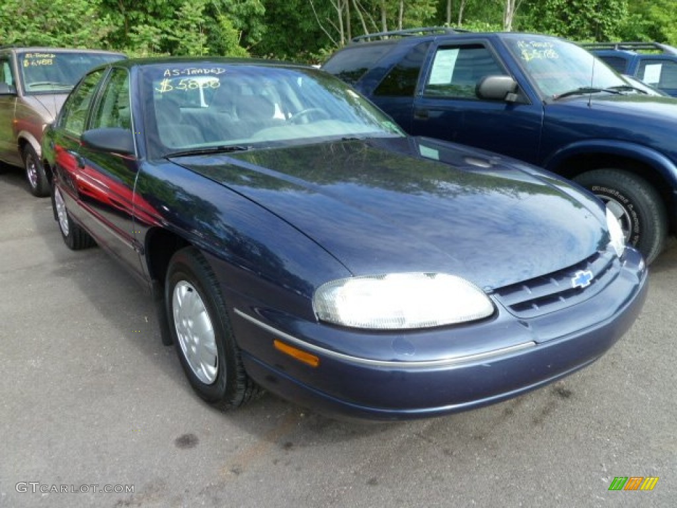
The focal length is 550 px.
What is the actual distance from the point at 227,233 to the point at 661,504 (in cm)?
183

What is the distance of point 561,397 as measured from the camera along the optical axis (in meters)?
2.53

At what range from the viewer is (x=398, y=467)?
7.01ft

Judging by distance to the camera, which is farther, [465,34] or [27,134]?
[27,134]

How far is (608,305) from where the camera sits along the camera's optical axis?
6.84 ft

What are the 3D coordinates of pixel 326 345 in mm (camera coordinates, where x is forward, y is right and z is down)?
(1774, -39, 294)

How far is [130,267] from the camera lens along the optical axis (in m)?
3.14

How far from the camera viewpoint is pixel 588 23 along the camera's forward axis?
19.7m

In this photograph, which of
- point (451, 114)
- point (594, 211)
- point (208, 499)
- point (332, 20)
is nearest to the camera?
point (208, 499)

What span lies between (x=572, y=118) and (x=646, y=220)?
88 centimetres

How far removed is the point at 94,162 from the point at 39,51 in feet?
15.7

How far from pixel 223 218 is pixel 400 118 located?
3288 millimetres

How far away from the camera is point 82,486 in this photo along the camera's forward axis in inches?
82.2

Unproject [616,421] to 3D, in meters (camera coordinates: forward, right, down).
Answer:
(2.37, 1.19, 0.72)

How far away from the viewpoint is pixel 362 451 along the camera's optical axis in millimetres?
2242

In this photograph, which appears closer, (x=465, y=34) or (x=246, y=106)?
(x=246, y=106)

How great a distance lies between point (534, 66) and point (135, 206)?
3300 mm

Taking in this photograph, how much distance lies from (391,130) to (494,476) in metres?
2.17

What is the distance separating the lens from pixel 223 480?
210cm

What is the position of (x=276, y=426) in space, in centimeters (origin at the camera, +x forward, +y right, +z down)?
(242, -27, 76)

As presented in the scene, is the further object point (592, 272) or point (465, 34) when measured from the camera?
point (465, 34)

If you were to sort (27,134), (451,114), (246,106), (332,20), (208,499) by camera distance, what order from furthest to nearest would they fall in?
(332,20) > (27,134) > (451,114) > (246,106) > (208,499)

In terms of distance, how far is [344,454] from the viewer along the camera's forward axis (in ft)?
7.33
